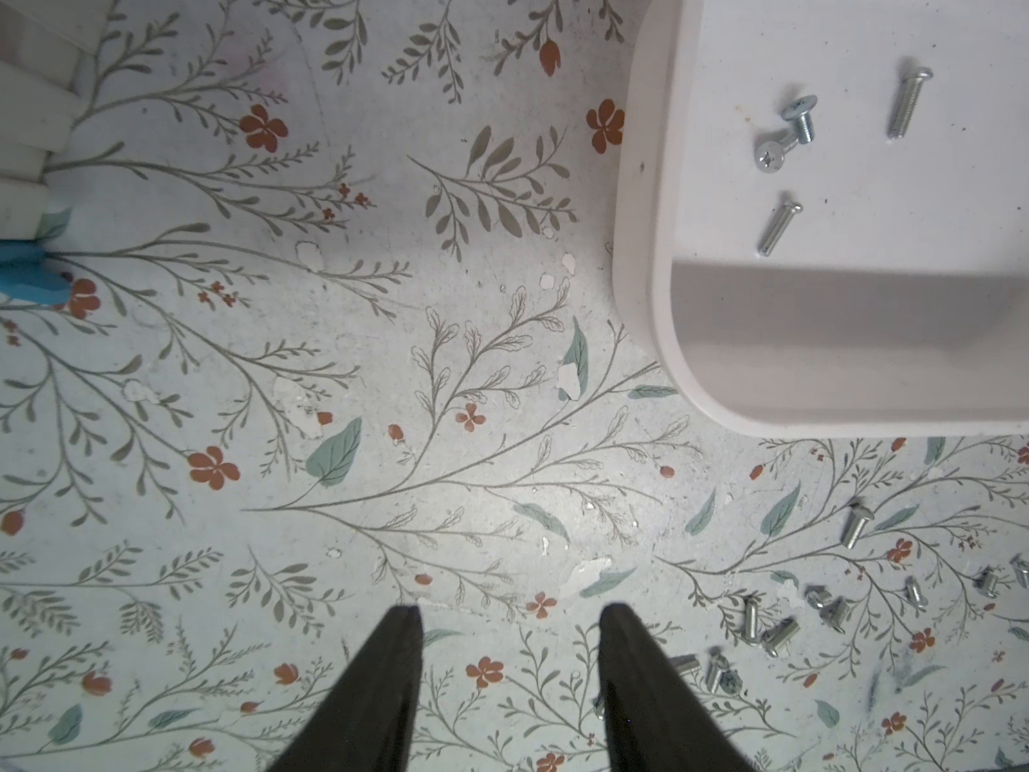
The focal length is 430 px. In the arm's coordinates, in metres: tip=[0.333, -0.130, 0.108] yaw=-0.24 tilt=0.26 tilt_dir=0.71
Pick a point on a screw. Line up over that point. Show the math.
Screw: pixel (909, 89)
Where the gripper would land: (487, 439)
Gap right in the picture ≈ 0.175 m
Gap up in the picture ≈ 0.135 m
Picture right, in the arm's axes = (cos(yaw), sin(yaw)) = (cos(-0.24), sin(-0.24)) = (0.971, -0.238)
Picture up, in the arm's axes = (-sin(yaw), cos(yaw)) = (0.238, 0.971)
Move = gap right · picture right + gap up · picture up = 0.175 · (0.971, -0.238) + 0.135 · (0.238, 0.971) = (0.202, 0.089) m
New position = tip + move = (0.333, -0.130) + (0.202, 0.089) = (0.535, -0.041) m
Distance to move = √(0.202² + 0.089²) = 0.221 m
Already lined up (within 0.02 m)? 0.221 ≥ 0.02, so no
